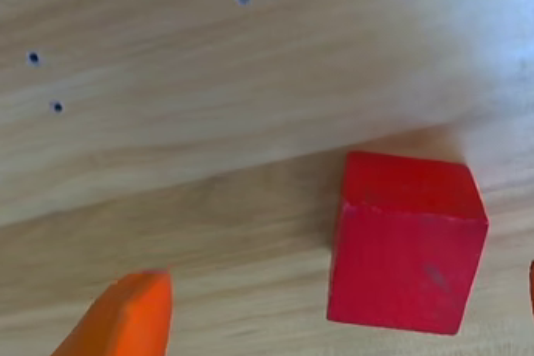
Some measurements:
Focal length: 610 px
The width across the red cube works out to 40 mm.
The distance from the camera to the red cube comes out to 166 mm.
